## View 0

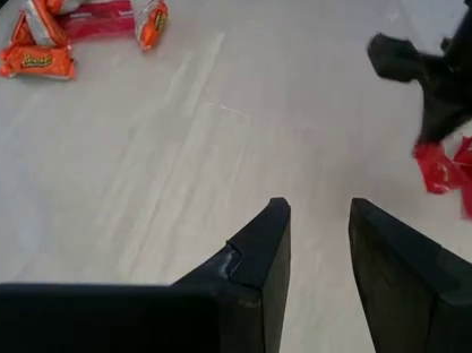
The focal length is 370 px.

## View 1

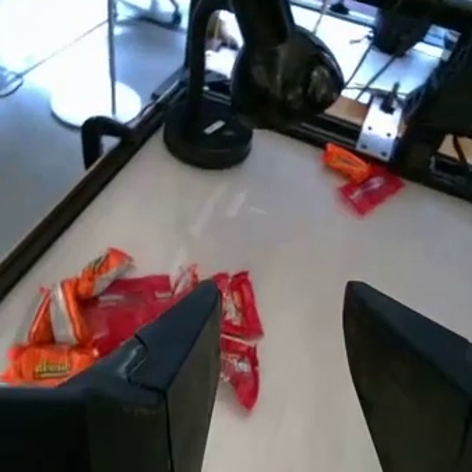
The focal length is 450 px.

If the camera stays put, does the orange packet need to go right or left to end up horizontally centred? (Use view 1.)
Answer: Left
